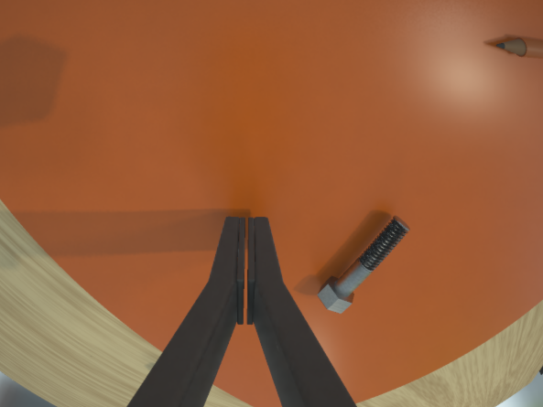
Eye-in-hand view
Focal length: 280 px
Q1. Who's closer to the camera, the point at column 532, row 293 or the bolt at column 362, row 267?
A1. the bolt at column 362, row 267

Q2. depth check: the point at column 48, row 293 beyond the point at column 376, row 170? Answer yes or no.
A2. yes

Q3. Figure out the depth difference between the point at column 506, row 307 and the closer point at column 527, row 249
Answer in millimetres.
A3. 29 millimeters

